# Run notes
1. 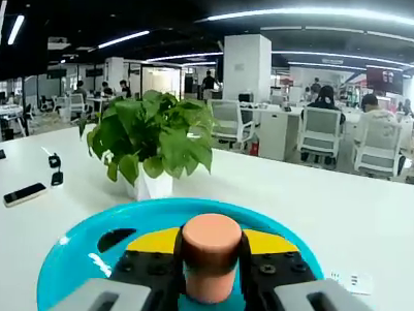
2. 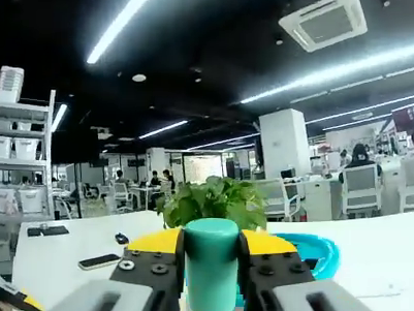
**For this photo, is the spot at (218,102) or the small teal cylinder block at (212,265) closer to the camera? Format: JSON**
{"result": "small teal cylinder block at (212,265)"}

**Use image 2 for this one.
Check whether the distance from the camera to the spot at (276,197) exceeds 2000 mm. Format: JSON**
{"result": true}

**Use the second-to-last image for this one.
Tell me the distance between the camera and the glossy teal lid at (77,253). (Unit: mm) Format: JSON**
{"result_mm": 135}

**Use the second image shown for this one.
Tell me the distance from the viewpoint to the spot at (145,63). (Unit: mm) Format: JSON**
{"result_mm": 2918}

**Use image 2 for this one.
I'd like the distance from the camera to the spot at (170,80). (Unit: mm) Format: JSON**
{"result_mm": 3488}

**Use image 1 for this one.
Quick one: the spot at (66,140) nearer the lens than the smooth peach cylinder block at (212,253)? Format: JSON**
{"result": false}

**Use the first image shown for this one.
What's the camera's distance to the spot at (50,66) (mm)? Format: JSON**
{"result_mm": 4898}

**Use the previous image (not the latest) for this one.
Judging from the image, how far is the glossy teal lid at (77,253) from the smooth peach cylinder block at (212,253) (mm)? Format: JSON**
{"result_mm": 111}

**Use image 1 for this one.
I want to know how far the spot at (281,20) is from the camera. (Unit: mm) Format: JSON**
{"result_mm": 3877}

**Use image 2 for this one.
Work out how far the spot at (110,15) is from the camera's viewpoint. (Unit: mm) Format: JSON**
{"result_mm": 1858}

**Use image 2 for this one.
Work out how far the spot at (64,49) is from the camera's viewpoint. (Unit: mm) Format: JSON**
{"result_mm": 2213}

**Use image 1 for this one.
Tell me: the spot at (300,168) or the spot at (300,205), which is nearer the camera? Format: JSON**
{"result": "spot at (300,205)"}

